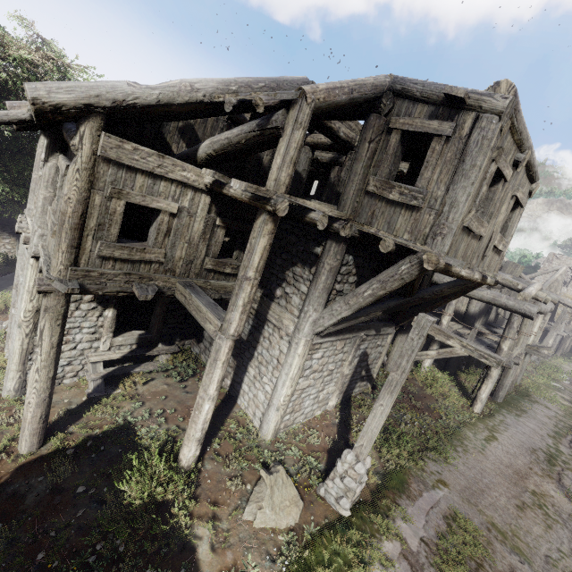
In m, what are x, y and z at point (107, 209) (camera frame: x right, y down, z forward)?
(-3.58, -1.53, 5.73)

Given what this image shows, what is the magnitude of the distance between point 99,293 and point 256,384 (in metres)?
4.67

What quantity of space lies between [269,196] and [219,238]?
3043 millimetres

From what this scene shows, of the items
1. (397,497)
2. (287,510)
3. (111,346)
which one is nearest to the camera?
(287,510)

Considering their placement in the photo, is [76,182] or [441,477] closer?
[76,182]

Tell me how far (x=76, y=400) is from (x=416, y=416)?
435 inches

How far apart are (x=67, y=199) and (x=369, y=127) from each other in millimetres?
6141

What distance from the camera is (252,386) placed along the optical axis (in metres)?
8.43

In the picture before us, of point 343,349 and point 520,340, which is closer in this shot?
point 343,349

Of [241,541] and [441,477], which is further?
[441,477]

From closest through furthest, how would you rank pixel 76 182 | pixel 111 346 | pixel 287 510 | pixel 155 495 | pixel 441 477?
pixel 76 182, pixel 155 495, pixel 287 510, pixel 441 477, pixel 111 346

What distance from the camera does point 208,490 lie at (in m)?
6.28

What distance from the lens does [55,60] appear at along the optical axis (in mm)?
9531

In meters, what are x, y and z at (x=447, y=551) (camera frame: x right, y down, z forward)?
(3.35, 5.52, 5.94)

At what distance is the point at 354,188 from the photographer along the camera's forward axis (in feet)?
20.9

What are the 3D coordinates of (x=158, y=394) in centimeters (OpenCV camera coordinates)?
(-389, 331, 873)

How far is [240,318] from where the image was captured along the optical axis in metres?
5.63

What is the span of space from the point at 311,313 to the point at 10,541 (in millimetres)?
6904

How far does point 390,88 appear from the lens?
5.92 metres

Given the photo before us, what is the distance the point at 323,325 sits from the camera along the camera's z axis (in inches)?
275

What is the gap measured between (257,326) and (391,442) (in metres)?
5.20

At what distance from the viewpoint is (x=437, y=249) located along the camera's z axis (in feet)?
17.1

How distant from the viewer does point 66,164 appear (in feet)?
18.1
